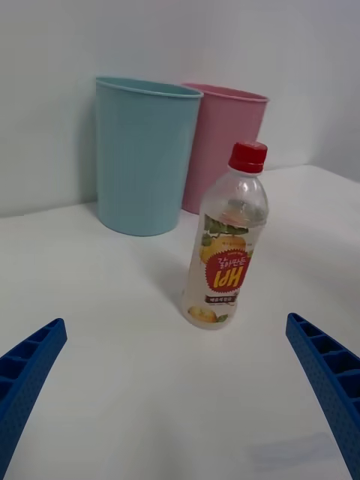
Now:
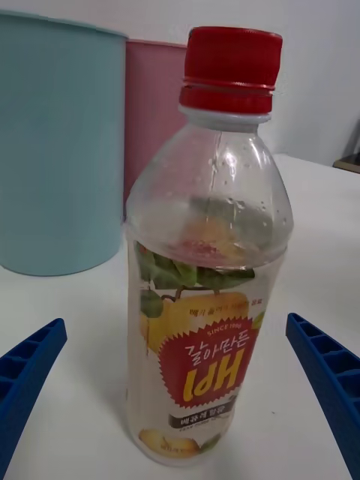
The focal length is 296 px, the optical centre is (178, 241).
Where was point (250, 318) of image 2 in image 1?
[246, 251]
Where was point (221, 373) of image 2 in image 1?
[231, 277]
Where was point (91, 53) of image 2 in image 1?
[182, 109]
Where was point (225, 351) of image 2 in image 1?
[234, 265]
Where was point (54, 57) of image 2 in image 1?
[163, 112]
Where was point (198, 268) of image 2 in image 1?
[227, 225]
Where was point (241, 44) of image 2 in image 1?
[251, 151]
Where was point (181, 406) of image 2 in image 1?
[211, 289]
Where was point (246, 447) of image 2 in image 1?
[240, 329]
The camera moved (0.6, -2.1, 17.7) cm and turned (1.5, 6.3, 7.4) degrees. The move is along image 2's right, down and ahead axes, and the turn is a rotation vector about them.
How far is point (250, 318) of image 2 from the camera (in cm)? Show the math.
Same point in image 1: (246, 251)
Lens distortion: small
Without the rotation = (246, 251) rotated by (-1.5, -6.3, -7.4) degrees = (214, 252)
Disparity in y = 252 - 318 = -66 px
Pixels from centre = 252 - 241 = 11 px
Depth = (focal length * move down - pixels from centre * move ahead) / disparity = (296 * (-2.1) - 11 * 17.7) / (-66) = (-621.6 - 194.7) / (-66) = -816.3 / (-66) = 12.4 cm
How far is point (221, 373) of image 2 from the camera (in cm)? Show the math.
Same point in image 1: (231, 277)
Lens distortion: small
Without the rotation = (231, 277) rotated by (-1.5, -6.3, -7.4) degrees = (203, 279)
Disparity in y = 279 - 373 = -94 px
Pixels from centre = 279 - 241 = 38 px
Depth = (focal length * move down - pixels from centre * move ahead) / disparity = (296 * (-2.1) - 38 * 17.7) / (-94) = (-621.6 - 672.6) / (-94) = -1294.2 / (-94) = 13.8 cm
